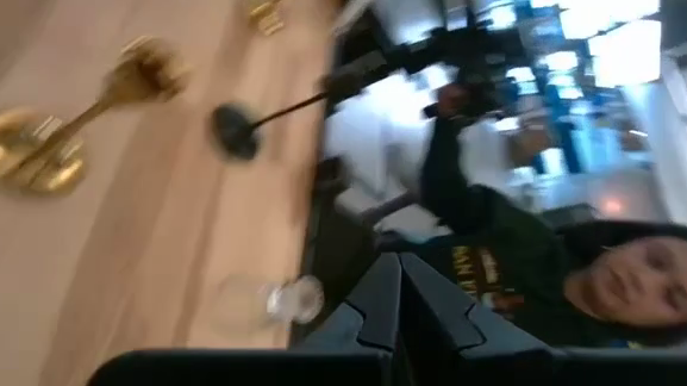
(1) For the gold holder near (32, 144), what's the left/right correction for the gripper in centimetres? Reply in plain English.
Solution: The left/right displacement of the gold holder near (32, 144) relative to the tool tip is 23.5 centimetres left.
(2) how far ahead along the gripper direction is the gold holder near (32, 144)
In centimetres, please. Reply in plain English.
Solution: The forward offset of the gold holder near (32, 144) from the gripper's fingertips along the approach axis is 16.0 centimetres.
